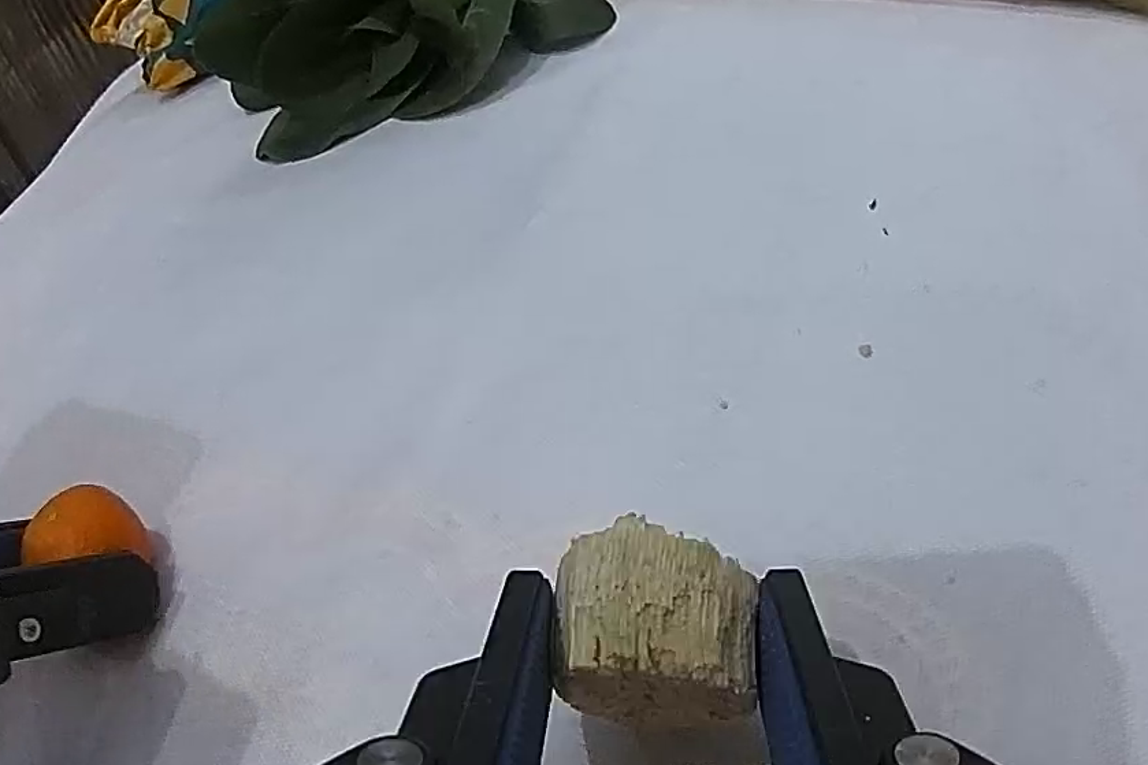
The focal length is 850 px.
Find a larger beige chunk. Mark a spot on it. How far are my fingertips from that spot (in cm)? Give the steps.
Where the fingertips would meet: pixel (644, 619), depth ≈ 12.9 cm
Larger beige chunk: pixel (649, 609), depth ≈ 10.9 cm
Forward = object depth - fingertip depth = 10.9 - 12.9 = -2.0 cm
Right of the fingertips ≈ 0.0 cm
Down from the fingertips ≈ -0.7 cm
Distance = √(forward² + right² + down²) = √((-2.0)² + 0.0² + (-0.7)²) = 2.1 cm
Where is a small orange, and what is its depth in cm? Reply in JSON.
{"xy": [86, 523], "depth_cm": 16.1}
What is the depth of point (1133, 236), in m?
0.181
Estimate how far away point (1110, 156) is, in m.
0.202
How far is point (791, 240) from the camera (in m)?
0.206
